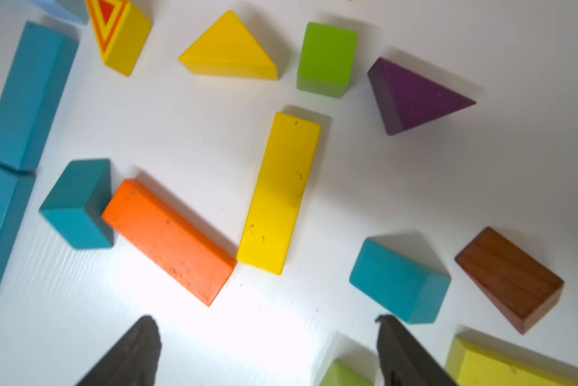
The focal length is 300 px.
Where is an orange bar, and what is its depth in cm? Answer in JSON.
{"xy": [168, 239], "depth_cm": 19.5}
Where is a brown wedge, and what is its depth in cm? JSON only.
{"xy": [509, 279], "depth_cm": 17.3}
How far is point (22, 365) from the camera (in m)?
0.210
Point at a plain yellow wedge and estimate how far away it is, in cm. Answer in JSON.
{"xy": [228, 49], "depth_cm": 17.8}
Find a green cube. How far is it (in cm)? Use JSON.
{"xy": [326, 58], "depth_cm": 17.4}
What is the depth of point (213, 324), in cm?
20.2
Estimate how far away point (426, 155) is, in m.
0.199
